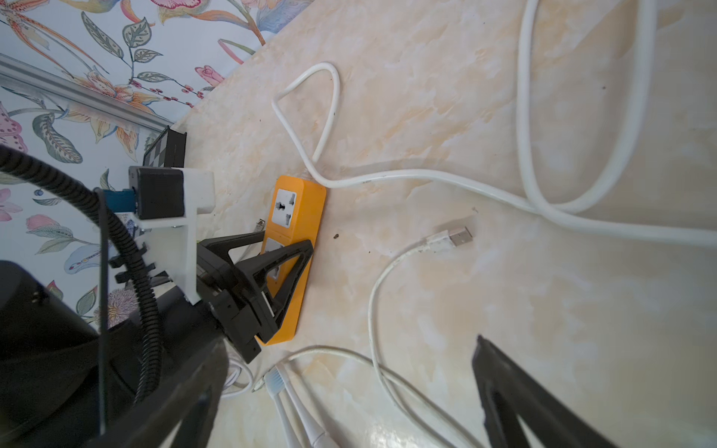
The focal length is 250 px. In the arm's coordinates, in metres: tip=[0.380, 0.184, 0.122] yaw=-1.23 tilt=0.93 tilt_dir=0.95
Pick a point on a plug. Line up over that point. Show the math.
Plug: pixel (458, 236)
Where the gripper would land: (445, 324)
Error right in the image ≈ 0.014 m
Error up in the image ≈ 0.059 m
Image right, in the arm's axes = (cos(yaw), sin(yaw)) = (cos(-1.23), sin(-1.23)) = (0.334, -0.942)
Image up, in the arm's axes = (-sin(yaw), cos(yaw)) = (0.942, 0.334)
Move = error right × image right + error up × image up = 0.014 × (0.334, -0.942) + 0.059 × (0.942, 0.334) = (0.060, 0.007) m
New position = tip + move = (0.380, 0.184) + (0.060, 0.007) = (0.440, 0.191) m
Length of the move = √(0.060² + 0.007²) = 0.060 m
Lined up already (within 0.02 m)? 0.060 ≥ 0.02, so no
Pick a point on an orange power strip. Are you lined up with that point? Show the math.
Orange power strip: pixel (298, 229)
Where the gripper would land: (445, 324)
Error right in the image ≈ -0.118 m
Error up in the image ≈ 0.073 m
Image right, in the arm's axes = (cos(yaw), sin(yaw)) = (cos(-1.23), sin(-1.23)) = (0.334, -0.942)
Image up, in the arm's axes = (-sin(yaw), cos(yaw)) = (0.942, 0.334)
Move = error right × image right + error up × image up = -0.118 × (0.334, -0.942) + 0.073 × (0.942, 0.334) = (0.029, 0.136) m
New position = tip + move = (0.380, 0.184) + (0.029, 0.136) = (0.409, 0.320) m
Length of the move = √(0.029² + 0.136²) = 0.139 m
Lined up (within 0.02 m)? 0.139 ≥ 0.02, so no
